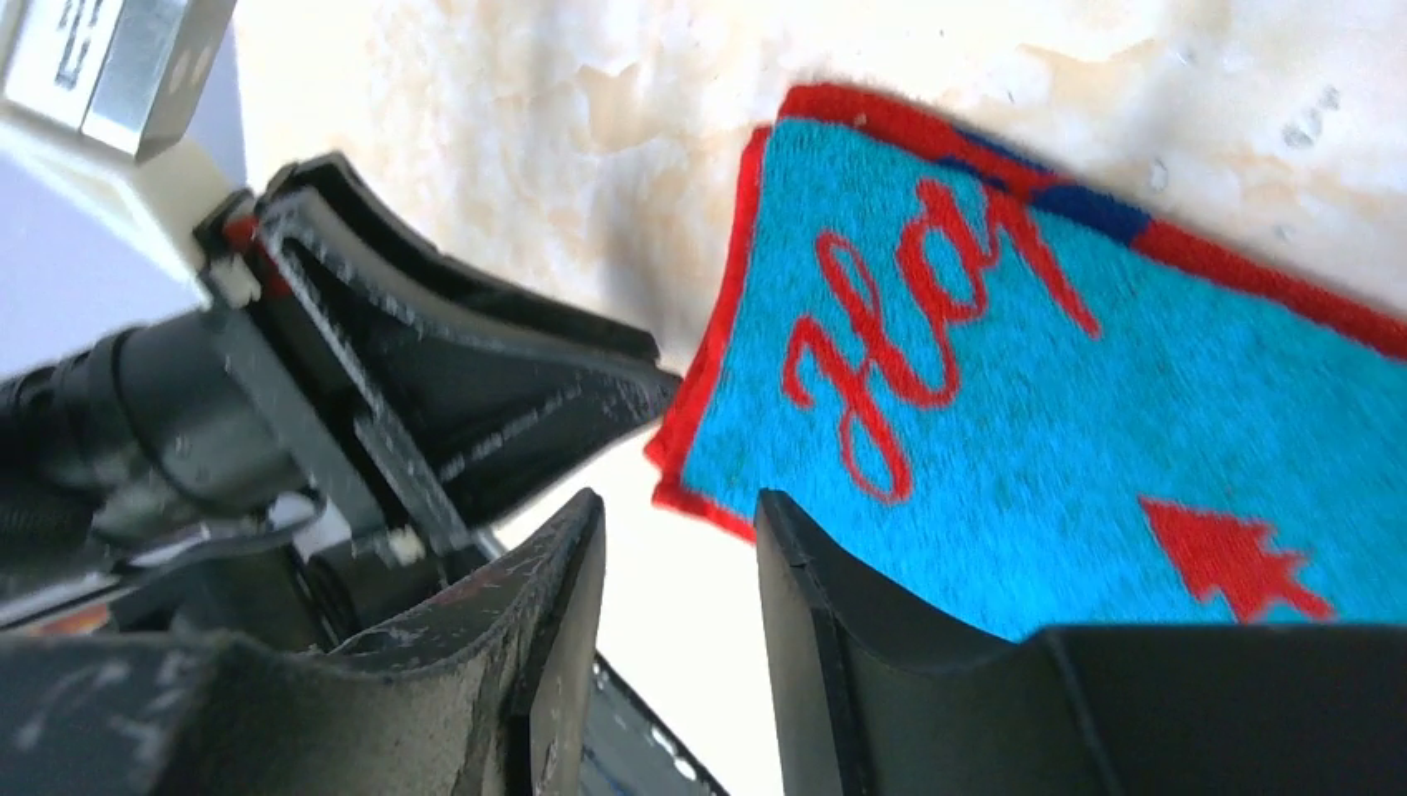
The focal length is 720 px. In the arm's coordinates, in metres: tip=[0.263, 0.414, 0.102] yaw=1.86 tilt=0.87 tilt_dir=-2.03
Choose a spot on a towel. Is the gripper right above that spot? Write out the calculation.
Towel: pixel (1072, 413)
Going straight down, the gripper lands at: (852, 418)
Gap right in the image ≈ 0.055 m
Gap up in the image ≈ 0.014 m
Image right, in the arm's axes = (cos(yaw), sin(yaw)) = (cos(1.86), sin(1.86)) = (-0.285, 0.958)
Image up, in the arm's axes = (-sin(yaw), cos(yaw)) = (-0.958, -0.285)
Move = gap right × image right + gap up × image up = 0.055 × (-0.285, 0.958) + 0.014 × (-0.958, -0.285) = (-0.029, 0.049) m
Target = tip + move = (0.263, 0.414) + (-0.029, 0.049) = (0.234, 0.463) m
Length of the move = √((-0.029)² + 0.049²) = 0.057 m
Lined up (within 0.02 m)? 0.057 ≥ 0.02, so no
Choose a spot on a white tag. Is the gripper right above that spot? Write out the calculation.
White tag: pixel (45, 90)
Going straight down, the gripper lands at: (852, 418)
Gap right in the image ≈ -0.115 m
Gap up in the image ≈ 0.079 m
Image right, in the arm's axes = (cos(yaw), sin(yaw)) = (cos(1.86), sin(1.86)) = (-0.285, 0.958)
Image up, in the arm's axes = (-sin(yaw), cos(yaw)) = (-0.958, -0.285)
Move = gap right × image right + gap up × image up = -0.115 × (-0.285, 0.958) + 0.079 × (-0.958, -0.285) = (-0.043, -0.133) m
Target = tip + move = (0.263, 0.414) + (-0.043, -0.133) = (0.220, 0.281) m
Length of the move = √((-0.043)² + (-0.133)²) = 0.140 m
Lined up (within 0.02 m)? 0.140 ≥ 0.02, so no
